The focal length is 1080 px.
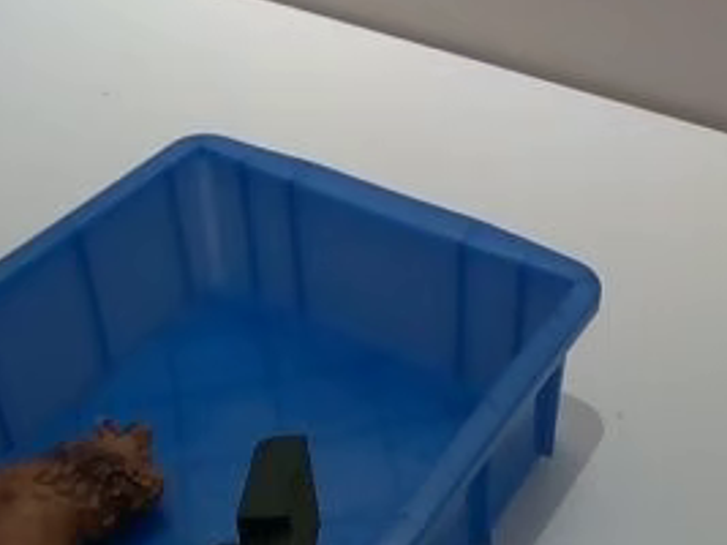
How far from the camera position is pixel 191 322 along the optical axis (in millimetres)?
441

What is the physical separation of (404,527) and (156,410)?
15.1 centimetres

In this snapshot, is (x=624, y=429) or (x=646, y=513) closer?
(x=646, y=513)

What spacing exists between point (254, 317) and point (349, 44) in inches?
9.41

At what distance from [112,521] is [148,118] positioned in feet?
0.876

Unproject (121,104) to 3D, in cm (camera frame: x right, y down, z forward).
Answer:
(-12.6, -8.9, 57.9)

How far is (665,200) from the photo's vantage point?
497 mm

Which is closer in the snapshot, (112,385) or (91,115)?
(112,385)

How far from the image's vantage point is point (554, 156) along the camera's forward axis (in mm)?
529

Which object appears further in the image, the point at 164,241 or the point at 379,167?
the point at 379,167

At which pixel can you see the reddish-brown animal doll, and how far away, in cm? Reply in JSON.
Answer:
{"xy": [50, 510], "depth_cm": 34.0}

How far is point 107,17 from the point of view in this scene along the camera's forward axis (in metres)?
0.650

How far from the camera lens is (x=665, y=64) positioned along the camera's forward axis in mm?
549

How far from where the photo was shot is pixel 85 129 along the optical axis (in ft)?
1.843

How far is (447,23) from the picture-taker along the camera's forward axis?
61.3cm

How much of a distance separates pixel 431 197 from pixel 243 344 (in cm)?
12.6

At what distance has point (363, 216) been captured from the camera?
1.285 feet

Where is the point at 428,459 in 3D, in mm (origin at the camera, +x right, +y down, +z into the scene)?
(24, 65, 384)
